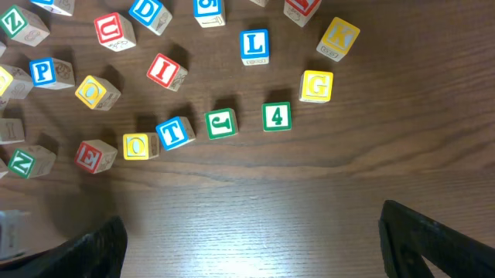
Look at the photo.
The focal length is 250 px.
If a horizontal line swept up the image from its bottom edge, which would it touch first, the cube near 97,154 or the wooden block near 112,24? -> the cube
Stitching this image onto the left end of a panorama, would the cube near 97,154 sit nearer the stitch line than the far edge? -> no
